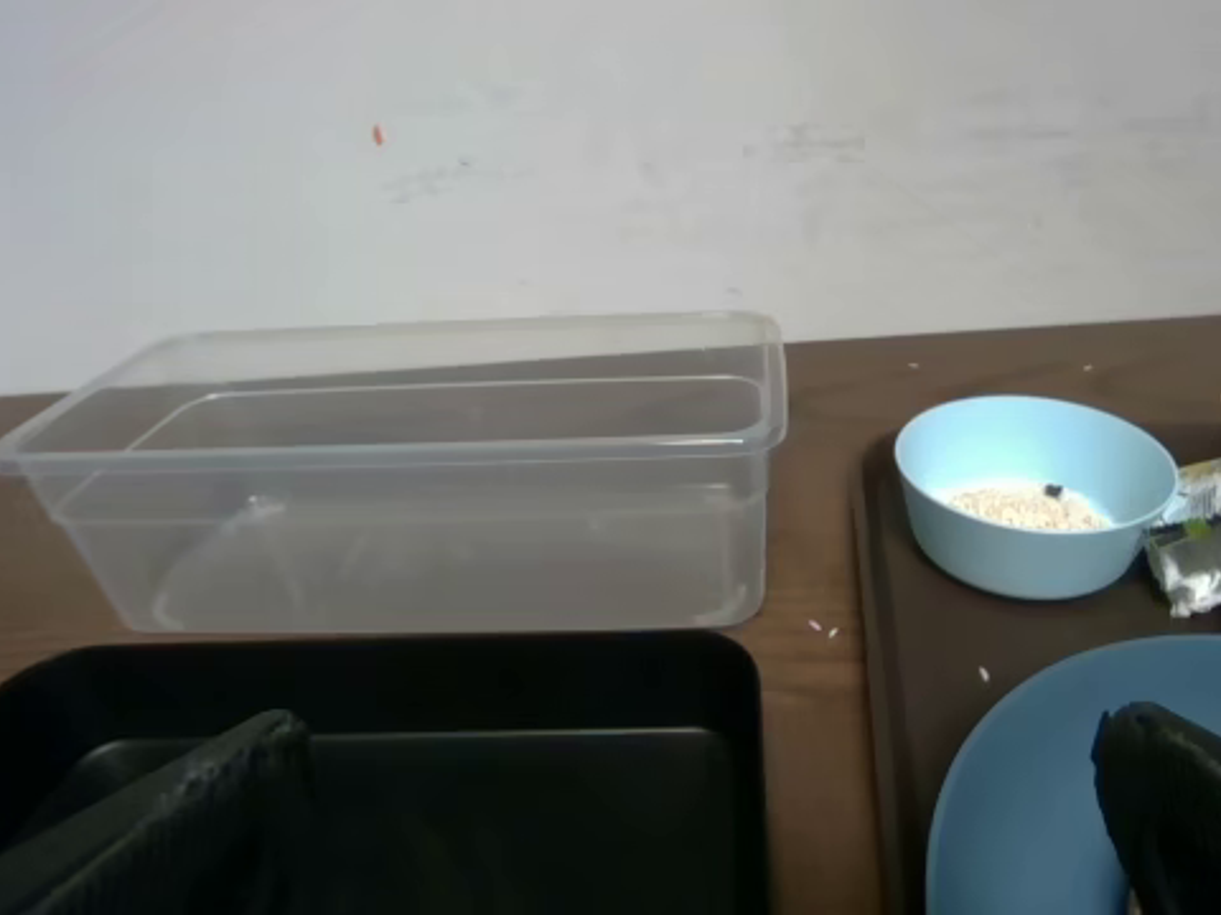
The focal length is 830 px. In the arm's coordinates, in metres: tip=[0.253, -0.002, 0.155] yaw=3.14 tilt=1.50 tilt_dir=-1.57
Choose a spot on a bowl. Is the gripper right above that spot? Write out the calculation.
Bowl: at (983, 440)
Spot straight below the gripper: below the picture
Error right in the picture ~ 0.136 m
Error up in the picture ~ 0.301 m
Picture right, in the arm's axes = (cos(yaw), sin(yaw)) = (cos(3.14), sin(3.14)) = (-1.000, 0.002)
Picture up, in the arm's axes = (-sin(yaw), cos(yaw)) = (-0.002, -1.000)
Move = error right * picture right + error up * picture up = 0.136 * (-1.000, 0.002) + 0.301 * (-0.002, -1.000) = (-0.137, -0.301) m
Target = tip + move = (0.253, -0.002) + (-0.137, -0.301) = (0.116, -0.303) m
Distance to move = sqrt((-0.137)**2 + (-0.301)**2) = 0.331 m
Lined up (within 0.02 m)? 0.331 >= 0.02, so no
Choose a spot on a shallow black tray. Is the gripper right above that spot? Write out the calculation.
Shallow black tray: at (540, 763)
Spot straight below the gripper: below the picture
Error right in the picture ~ -0.065 m
Error up in the picture ~ 0.137 m
Picture right, in the arm's axes = (cos(yaw), sin(yaw)) = (cos(3.14), sin(3.14)) = (-1.000, 0.002)
Picture up, in the arm's axes = (-sin(yaw), cos(yaw)) = (-0.002, -1.000)
Move = error right * picture right + error up * picture up = -0.065 * (-1.000, 0.002) + 0.137 * (-0.002, -1.000) = (0.065, -0.137) m
Target = tip + move = (0.253, -0.002) + (0.065, -0.137) = (0.318, -0.139) m
Distance to move = sqrt(0.065**2 + (-0.137)**2) = 0.152 m
Lined up (within 0.02 m)? 0.152 >= 0.02, so no
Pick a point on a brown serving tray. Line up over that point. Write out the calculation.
Brown serving tray: at (947, 631)
Spot straight below the gripper: below the picture
Error right in the picture ~ 0.096 m
Error up in the picture ~ 0.197 m
Picture right, in the arm's axes = (cos(yaw), sin(yaw)) = (cos(3.14), sin(3.14)) = (-1.000, 0.002)
Picture up, in the arm's axes = (-sin(yaw), cos(yaw)) = (-0.002, -1.000)
Move = error right * picture right + error up * picture up = 0.096 * (-1.000, 0.002) + 0.197 * (-0.002, -1.000) = (-0.096, -0.197) m
Target = tip + move = (0.253, -0.002) + (-0.096, -0.197) = (0.157, -0.199) m
Distance to move = sqrt((-0.096)**2 + (-0.197)**2) = 0.219 m
Lined up before moving (within 0.02 m)? 0.219 >= 0.02, so no
